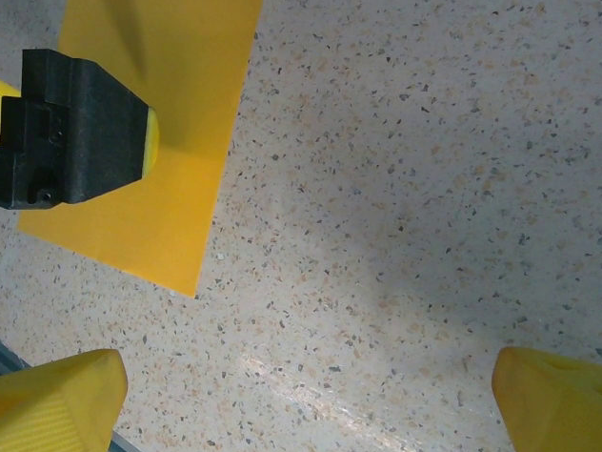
### From where this photo was taken, how far away is the spot at pixel (346, 300)? Reply in plain English.
0.175 m or so.

### What's the distance from my viewpoint to the spot at pixel (391, 165)? Reply in plain English.
0.172 m.

### please estimate depth for the spot at pixel (570, 316)
Reply in plain English.
0.137 m, roughly.

### Please determine whether the spot at pixel (538, 223) is closer to the camera than the spot at pixel (125, 162). (yes/no)
Yes

### I want to know how far the spot at pixel (515, 24) is from the camera. Reply in plain English.
Maybe 0.155 m.

### The spot at pixel (469, 419): more than 0.3 m from the lens or not? (yes/no)
No

### Please estimate how far the spot at pixel (125, 162) lies from the spot at pixel (515, 24). Reply in plain English.
Best guess: 0.182 m.

